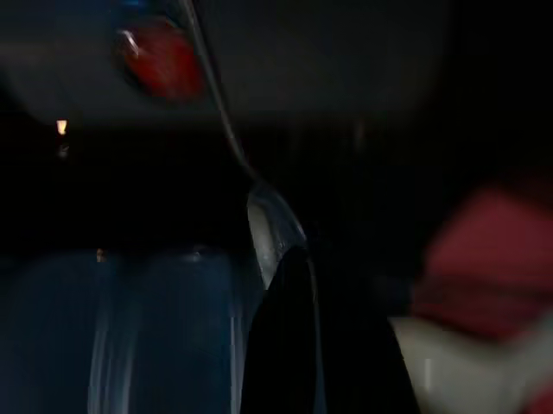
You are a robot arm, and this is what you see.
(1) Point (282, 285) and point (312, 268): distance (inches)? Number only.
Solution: 0.3
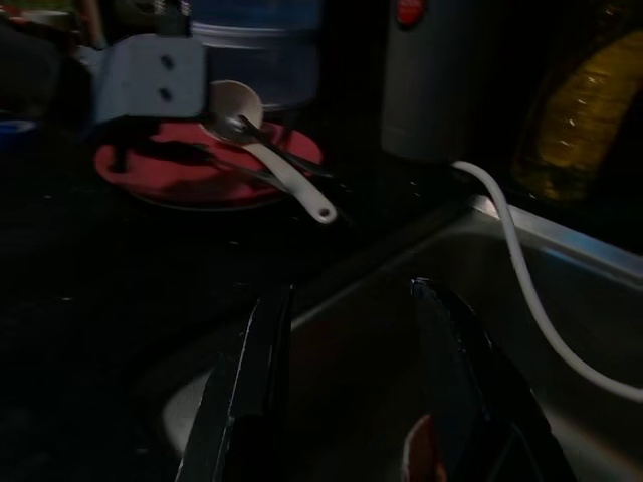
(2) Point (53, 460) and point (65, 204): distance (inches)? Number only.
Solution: 9.0
